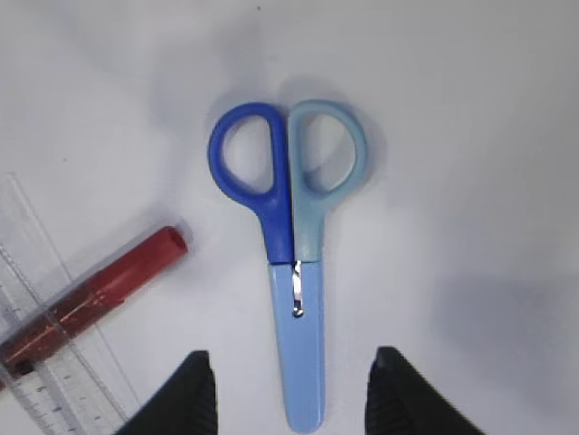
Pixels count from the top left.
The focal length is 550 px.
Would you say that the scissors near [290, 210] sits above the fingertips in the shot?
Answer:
yes
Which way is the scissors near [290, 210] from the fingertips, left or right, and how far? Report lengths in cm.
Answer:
right 0.2 centimetres
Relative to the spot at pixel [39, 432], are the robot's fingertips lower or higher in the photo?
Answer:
higher
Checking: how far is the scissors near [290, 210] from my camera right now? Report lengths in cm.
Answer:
around 18.9 centimetres
